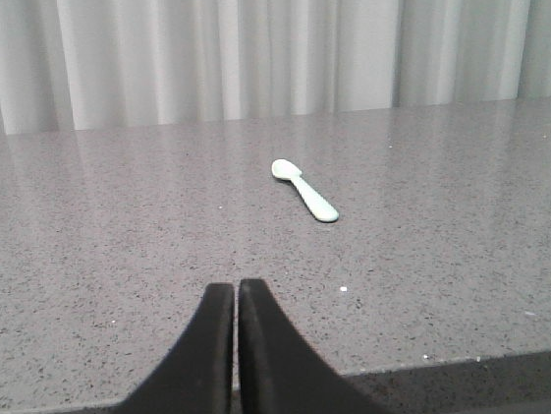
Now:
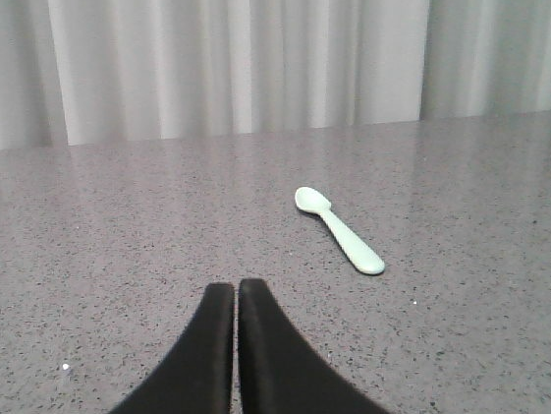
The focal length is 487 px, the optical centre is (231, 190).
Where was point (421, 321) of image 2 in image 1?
[361, 251]
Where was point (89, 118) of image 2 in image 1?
[93, 105]
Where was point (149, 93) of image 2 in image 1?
[148, 83]
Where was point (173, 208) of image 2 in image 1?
[168, 178]
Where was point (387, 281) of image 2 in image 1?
[339, 226]
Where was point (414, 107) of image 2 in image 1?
[387, 96]
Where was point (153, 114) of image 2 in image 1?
[151, 102]
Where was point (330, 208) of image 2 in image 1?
[300, 176]
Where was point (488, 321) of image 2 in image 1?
[413, 251]
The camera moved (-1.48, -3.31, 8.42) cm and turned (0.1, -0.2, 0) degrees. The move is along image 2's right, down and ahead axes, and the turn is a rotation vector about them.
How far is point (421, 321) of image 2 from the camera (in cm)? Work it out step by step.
In image 1: (361, 251)
Lens distortion: small
Without the rotation = (361, 251) rotated by (-0.1, 0.2, 0) degrees = (363, 252)
Parallax in y = 252 - 321 = -69 px
Pixels from centre = 252 - 190 = 62 px
Depth = (focal length × move down - pixels from centre × move ahead) / parallax = (487 × (-3.31) - 62 × 8.42) / (-69) = (-1611.97 - 522.04) / (-69) = -2134.01 / (-69) = 30.9 cm
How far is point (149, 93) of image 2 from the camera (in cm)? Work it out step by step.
In image 1: (148, 83)
Lens distortion: small
Without the rotation = (148, 83) rotated by (-0.1, 0.2, 0) degrees = (150, 84)
Parallax in y = 84 - 93 = -9 px, too small to triangulate
Estimated depth ≈ 78.0 cm
